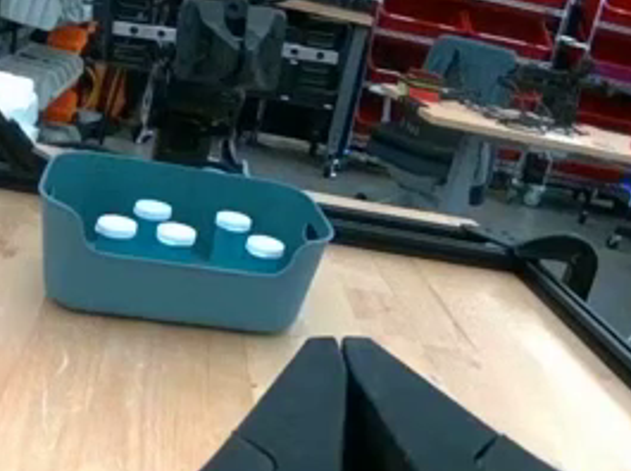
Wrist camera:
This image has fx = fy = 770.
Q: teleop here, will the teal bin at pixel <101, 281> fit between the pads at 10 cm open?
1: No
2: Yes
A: 1
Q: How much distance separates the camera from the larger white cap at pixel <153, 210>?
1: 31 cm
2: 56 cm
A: 2
